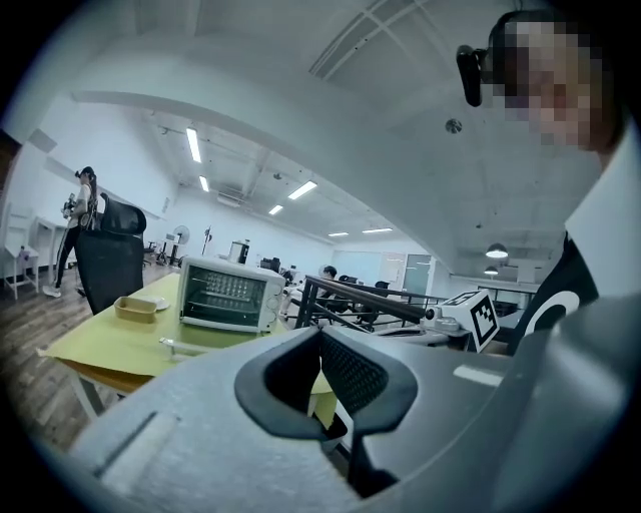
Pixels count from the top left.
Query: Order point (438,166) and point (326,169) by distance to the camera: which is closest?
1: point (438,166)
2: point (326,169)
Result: 2
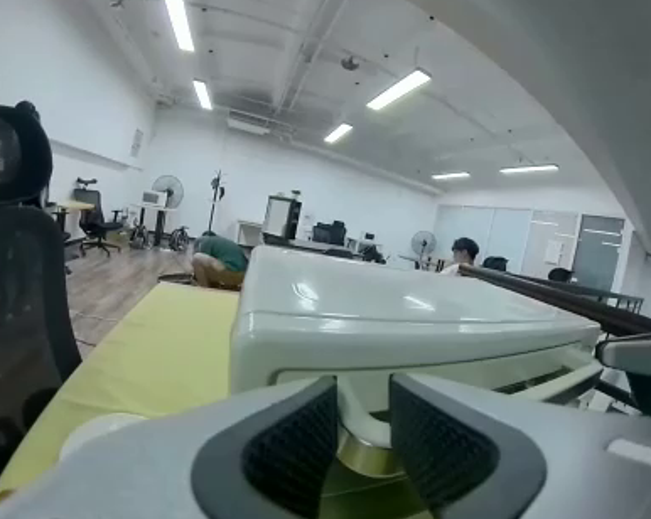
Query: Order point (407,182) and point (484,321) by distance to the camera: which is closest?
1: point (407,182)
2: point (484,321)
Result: 2
